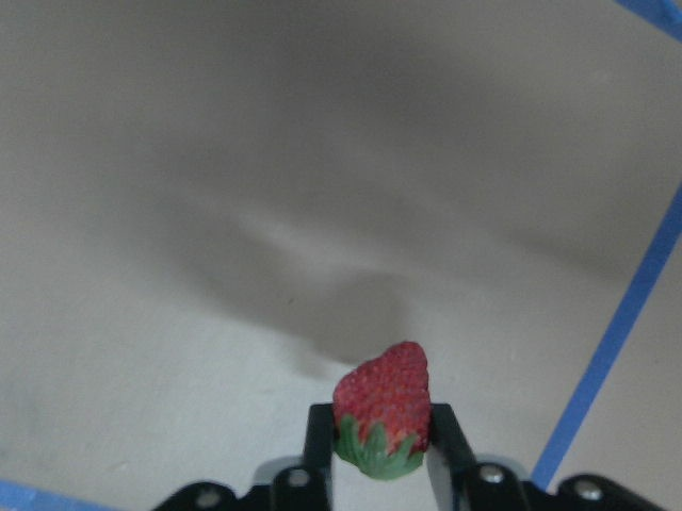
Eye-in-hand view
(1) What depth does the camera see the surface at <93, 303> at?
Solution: 16.6 cm.
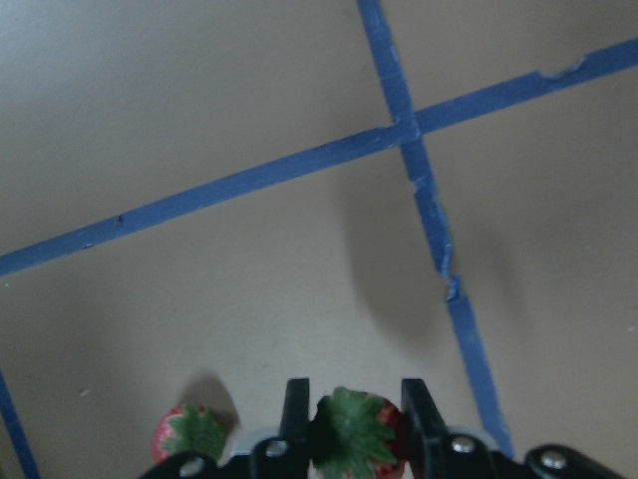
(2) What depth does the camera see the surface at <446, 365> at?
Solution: 19.4 cm.
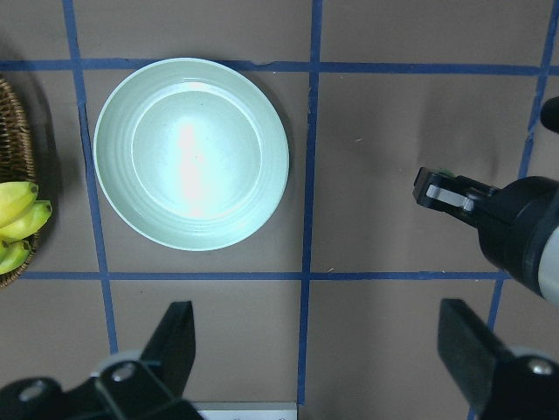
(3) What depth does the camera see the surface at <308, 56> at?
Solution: 41.0 cm.
